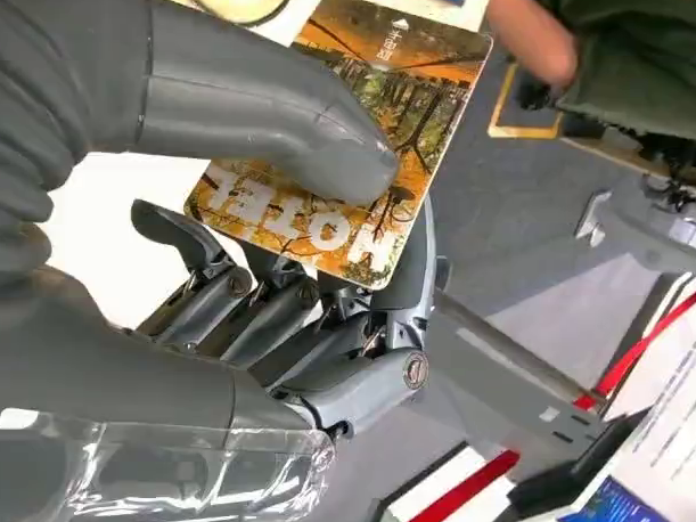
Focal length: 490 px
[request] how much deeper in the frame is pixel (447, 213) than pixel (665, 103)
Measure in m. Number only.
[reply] 1.514
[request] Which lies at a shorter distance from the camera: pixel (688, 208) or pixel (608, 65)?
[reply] pixel (608, 65)
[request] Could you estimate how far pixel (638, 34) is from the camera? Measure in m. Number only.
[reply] 0.669
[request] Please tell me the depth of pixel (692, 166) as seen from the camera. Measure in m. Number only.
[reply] 1.706
